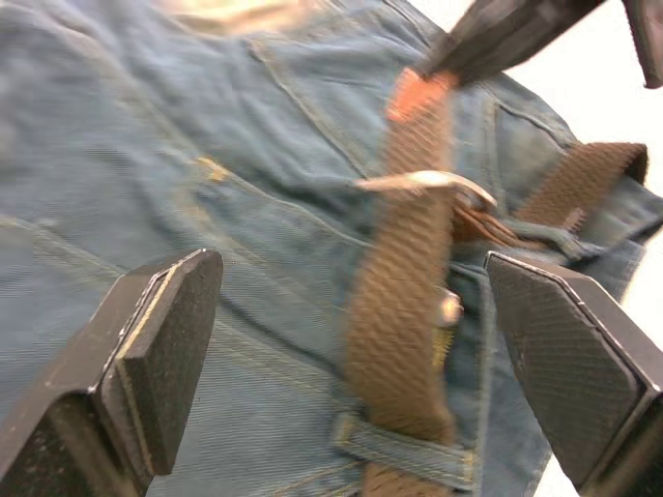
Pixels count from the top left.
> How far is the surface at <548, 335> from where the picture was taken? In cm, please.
7.8 cm
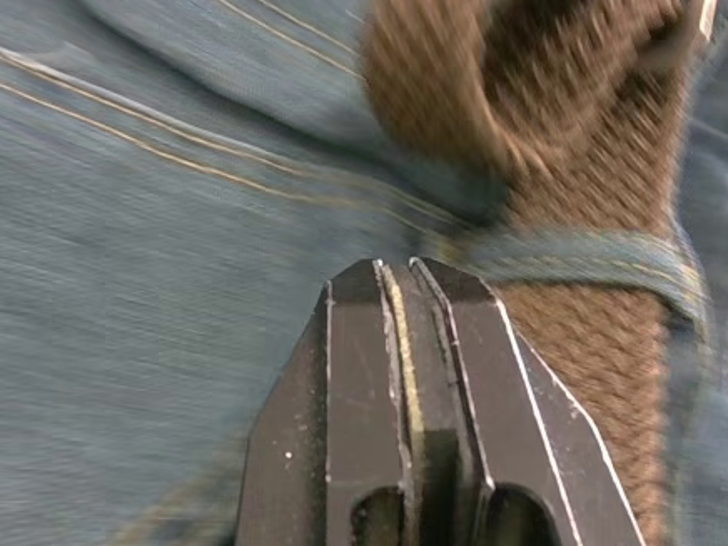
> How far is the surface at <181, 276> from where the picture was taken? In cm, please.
11.5 cm
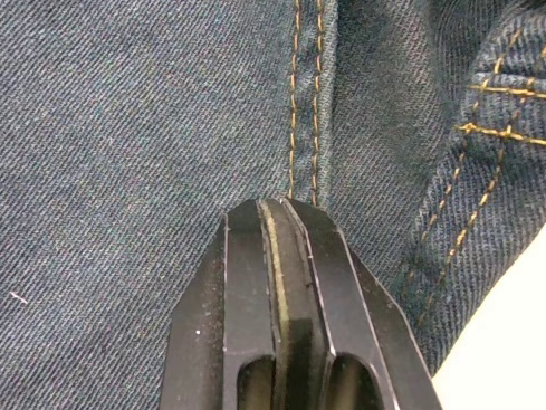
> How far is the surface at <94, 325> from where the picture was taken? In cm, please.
8.8 cm
